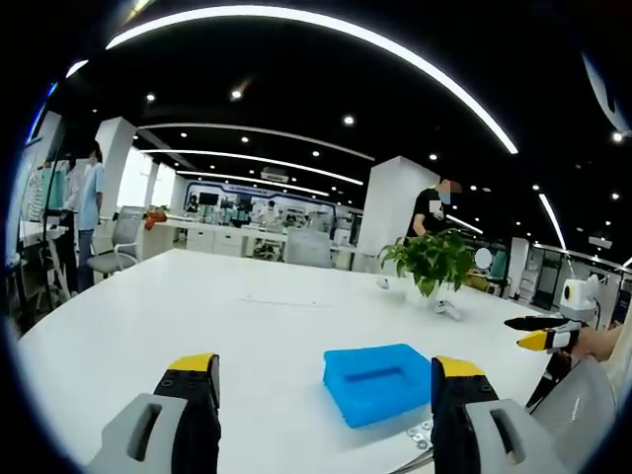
**Tell me how far it is between point <347, 211> and point <498, 274>. Measure in meters. Answer in JSON.**
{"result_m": 4.35}

**Judge whether point <221, 379> lies more than 0.4 m away from the camera. Answer in JSON.**
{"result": false}

**Is point <297, 272> more than 2.4 m from where the picture was taken? Answer in JSON.**
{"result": false}

**What's the z-distance of point <336, 182> from the camera, in meters? Answer in JSON.**
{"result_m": 5.25}

**Point <258, 149> or point <498, 274>, farther from camera? Answer in JSON.**
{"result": "point <258, 149>"}

**the depth at point <347, 211>, in meters? Answer in JSON.**
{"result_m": 5.39}

**I'd like the distance from the camera to point <486, 330>. Measure in meters. Answer in JSON.**
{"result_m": 0.56}

